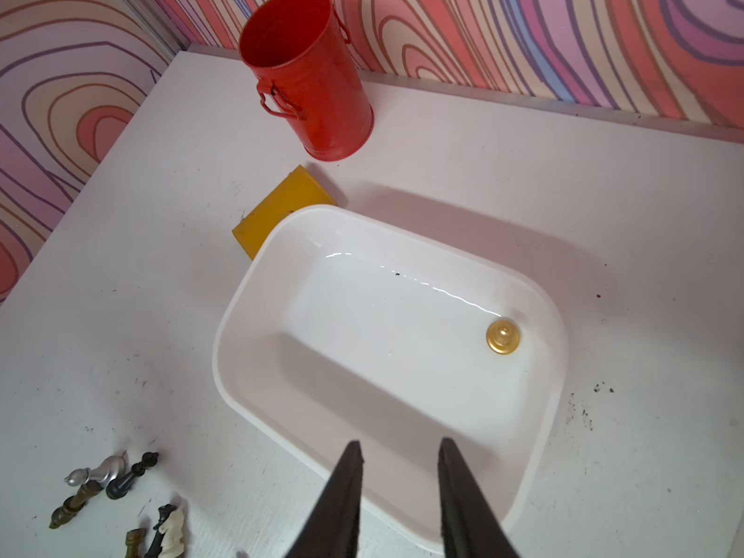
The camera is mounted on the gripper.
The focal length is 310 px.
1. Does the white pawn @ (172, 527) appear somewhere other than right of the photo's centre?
Yes.
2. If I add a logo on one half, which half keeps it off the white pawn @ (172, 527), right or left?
Right.
